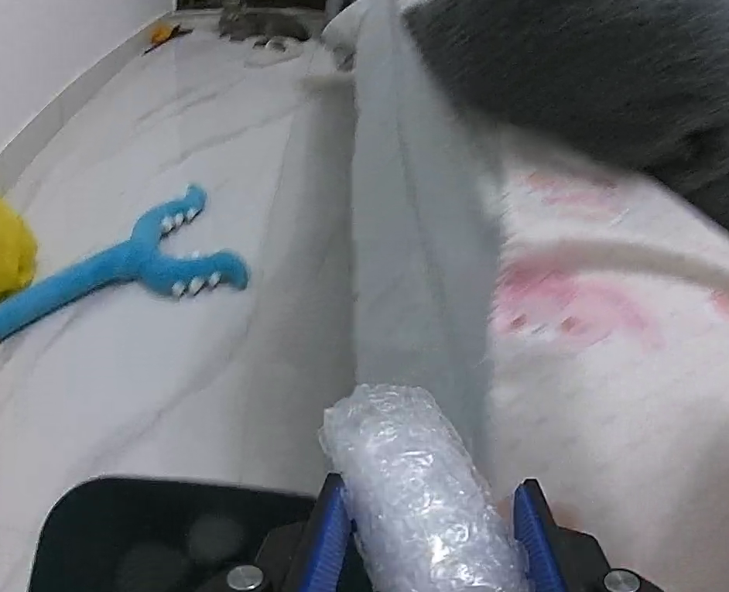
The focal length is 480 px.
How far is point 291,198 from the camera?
92.3 cm

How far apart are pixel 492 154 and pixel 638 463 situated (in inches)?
7.46

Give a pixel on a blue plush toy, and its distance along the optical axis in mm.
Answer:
(126, 271), 712 mm

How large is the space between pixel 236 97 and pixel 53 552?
127.3 cm

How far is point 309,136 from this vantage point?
1112mm

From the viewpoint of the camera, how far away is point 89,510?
24.3 centimetres

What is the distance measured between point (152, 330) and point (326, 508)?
0.651 m

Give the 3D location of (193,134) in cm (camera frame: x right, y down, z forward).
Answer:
(-42.7, -40.7, 108.4)

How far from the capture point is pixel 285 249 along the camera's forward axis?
2.688 ft

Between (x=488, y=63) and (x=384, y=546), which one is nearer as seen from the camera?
(x=384, y=546)

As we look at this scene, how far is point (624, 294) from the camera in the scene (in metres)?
0.170

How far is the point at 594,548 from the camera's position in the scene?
76 mm

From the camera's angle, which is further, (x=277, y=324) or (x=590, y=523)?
(x=277, y=324)

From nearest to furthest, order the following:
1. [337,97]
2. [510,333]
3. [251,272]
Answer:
[510,333], [251,272], [337,97]

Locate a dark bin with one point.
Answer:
(142, 545)

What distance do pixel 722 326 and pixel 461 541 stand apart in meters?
0.155

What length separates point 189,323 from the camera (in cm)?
68.5

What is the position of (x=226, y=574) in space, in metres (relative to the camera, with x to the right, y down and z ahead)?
(-0.026, 0.048, 0.072)

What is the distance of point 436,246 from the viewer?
0.885 feet
